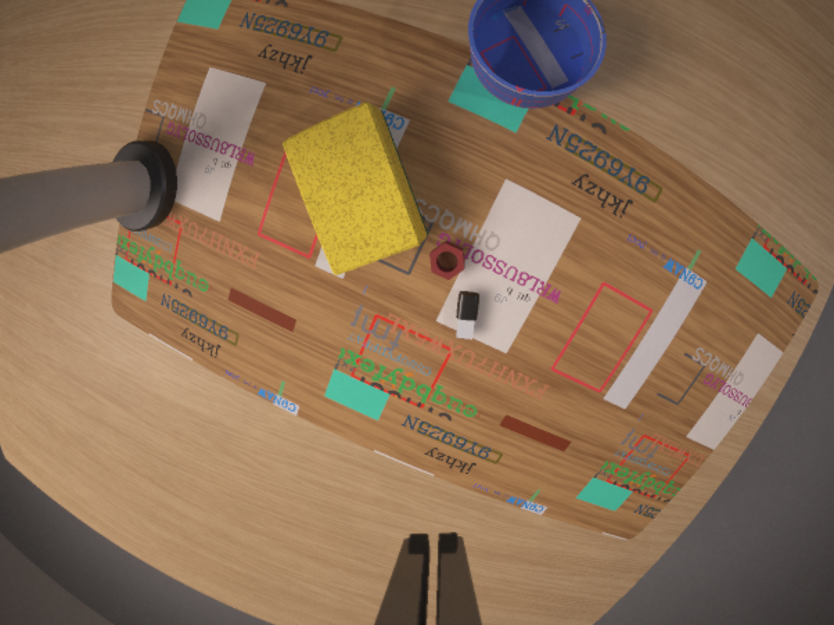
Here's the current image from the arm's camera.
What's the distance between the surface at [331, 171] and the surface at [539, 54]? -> 0.18 m
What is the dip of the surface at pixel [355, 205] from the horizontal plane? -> 0 degrees
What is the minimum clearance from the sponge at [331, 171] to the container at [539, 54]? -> 0.08 m
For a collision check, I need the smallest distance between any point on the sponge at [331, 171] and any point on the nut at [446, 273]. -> 0.01 m
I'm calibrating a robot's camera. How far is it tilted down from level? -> 69 degrees
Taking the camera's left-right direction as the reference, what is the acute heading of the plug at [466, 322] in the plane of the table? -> 86 degrees
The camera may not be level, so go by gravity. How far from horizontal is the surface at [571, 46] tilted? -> 0 degrees
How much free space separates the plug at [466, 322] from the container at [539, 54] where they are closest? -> 0.15 m
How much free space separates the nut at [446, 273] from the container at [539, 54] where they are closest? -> 0.12 m
